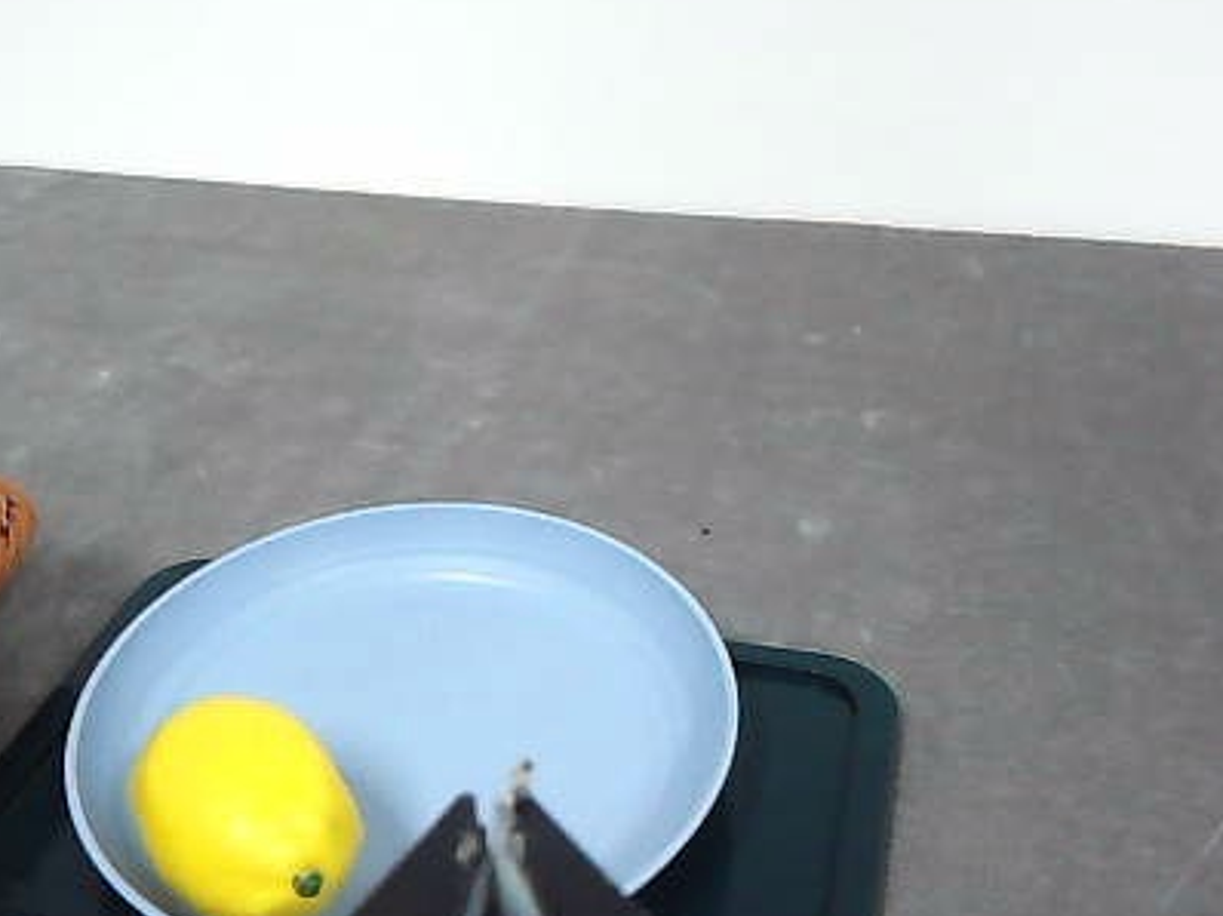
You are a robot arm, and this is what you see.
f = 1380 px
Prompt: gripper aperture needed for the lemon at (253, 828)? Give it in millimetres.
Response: Approx. 66 mm.

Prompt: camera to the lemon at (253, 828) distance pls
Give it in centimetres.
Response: Approx. 34.7 cm.

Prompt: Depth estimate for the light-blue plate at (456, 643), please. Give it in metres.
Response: Approx. 0.460 m.

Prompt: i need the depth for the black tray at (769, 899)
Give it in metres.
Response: Approx. 0.380 m.

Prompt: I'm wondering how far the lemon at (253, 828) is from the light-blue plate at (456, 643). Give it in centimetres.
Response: Approx. 13.0 cm.

